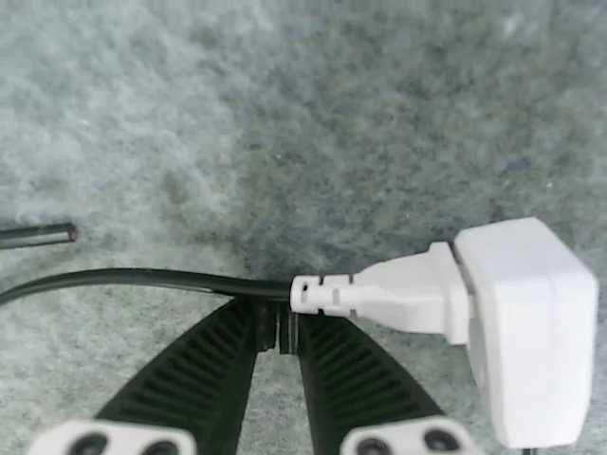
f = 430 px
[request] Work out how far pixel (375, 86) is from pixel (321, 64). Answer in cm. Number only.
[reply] 1.3
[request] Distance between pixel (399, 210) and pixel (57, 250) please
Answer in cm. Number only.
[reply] 9.1
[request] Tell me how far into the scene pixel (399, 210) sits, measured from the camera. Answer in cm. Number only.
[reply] 10.6
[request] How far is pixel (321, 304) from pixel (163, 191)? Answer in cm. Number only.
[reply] 4.7
